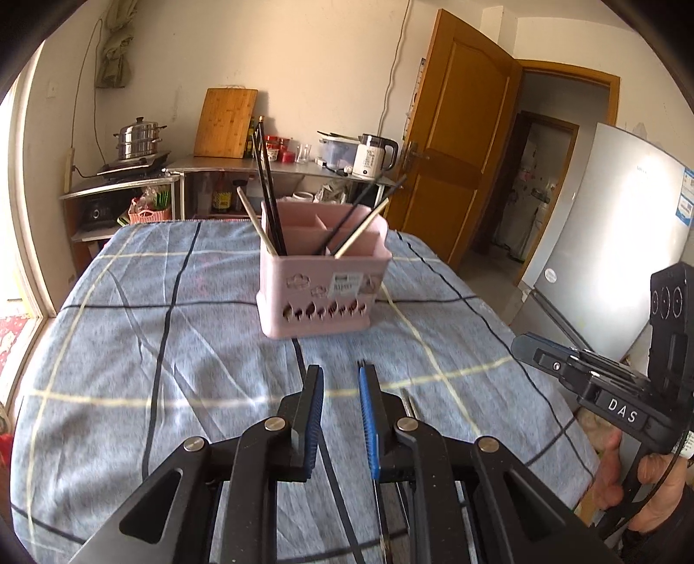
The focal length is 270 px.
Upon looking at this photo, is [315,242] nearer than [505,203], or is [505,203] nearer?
[315,242]

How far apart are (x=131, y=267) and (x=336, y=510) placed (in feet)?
1.537

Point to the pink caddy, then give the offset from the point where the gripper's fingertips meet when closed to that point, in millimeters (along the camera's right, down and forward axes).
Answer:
(321, 286), offset (-25, -53, 169)

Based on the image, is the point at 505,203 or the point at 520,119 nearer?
the point at 520,119

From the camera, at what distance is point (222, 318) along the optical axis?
1.031ft

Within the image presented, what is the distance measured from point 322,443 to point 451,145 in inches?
66.77

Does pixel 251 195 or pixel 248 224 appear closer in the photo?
pixel 248 224

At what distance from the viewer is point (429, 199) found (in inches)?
60.61

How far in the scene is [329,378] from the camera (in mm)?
283

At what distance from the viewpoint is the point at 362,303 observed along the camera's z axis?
1.118 feet

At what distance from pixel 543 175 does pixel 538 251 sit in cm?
154.9

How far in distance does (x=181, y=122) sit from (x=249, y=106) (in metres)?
0.428

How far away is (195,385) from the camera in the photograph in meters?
0.232

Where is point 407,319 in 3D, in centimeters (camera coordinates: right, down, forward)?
(9.6, 2.5, 39.7)

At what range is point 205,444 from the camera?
0.215 ft

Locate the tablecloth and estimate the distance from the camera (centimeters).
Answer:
[174, 347], 26.0 centimeters

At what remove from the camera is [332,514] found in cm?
16.8

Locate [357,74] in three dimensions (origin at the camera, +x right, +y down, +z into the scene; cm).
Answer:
(8.5, -143.1, 120.5)

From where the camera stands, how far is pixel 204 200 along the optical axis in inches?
51.68
